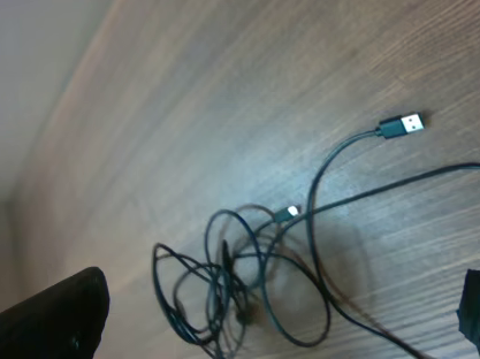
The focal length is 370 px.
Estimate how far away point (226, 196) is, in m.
0.397
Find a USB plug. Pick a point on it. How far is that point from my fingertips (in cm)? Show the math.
Where the fingertips would meet: pixel (288, 288), depth: about 9.5 cm
USB plug: pixel (403, 125), depth: about 26.3 cm
Ahead = object depth - fingertip depth = 26.3 - 9.5 = 16.8 cm
Right of the fingertips: about 8.0 cm
Down from the fingertips: about -5.2 cm
Distance = sqrt(ahead^2 + right^2 + down^2) = sqrt(16.8^2 + 8.0^2 + (-5.2)^2) = 19.3 cm
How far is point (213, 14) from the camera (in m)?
0.406
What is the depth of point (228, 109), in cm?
39.2
